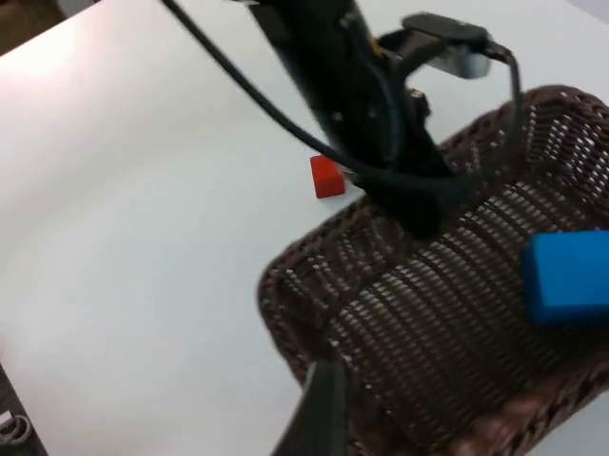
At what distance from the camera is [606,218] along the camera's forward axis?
490 millimetres

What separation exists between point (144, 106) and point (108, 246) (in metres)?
0.18

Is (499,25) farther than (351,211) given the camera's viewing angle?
Yes

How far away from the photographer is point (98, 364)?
1.631 feet

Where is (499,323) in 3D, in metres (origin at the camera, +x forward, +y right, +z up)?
(0.460, 0.154, -0.062)

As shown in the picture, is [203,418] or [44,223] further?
[44,223]

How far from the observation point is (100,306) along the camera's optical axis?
526 millimetres

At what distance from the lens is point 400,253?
1.566 ft

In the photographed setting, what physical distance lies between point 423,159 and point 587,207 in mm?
211

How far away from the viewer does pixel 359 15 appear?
0.30m

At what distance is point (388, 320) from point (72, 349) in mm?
273

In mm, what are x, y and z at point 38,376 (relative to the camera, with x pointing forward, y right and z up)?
(498, -225, -112)

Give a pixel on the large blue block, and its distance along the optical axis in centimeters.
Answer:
(569, 276), 41.8 centimeters

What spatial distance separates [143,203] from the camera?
22.85 inches

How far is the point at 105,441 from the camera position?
0.46 meters

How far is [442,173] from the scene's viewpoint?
37.7 cm

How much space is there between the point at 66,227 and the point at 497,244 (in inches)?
16.03

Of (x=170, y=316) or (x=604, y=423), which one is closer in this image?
(x=604, y=423)
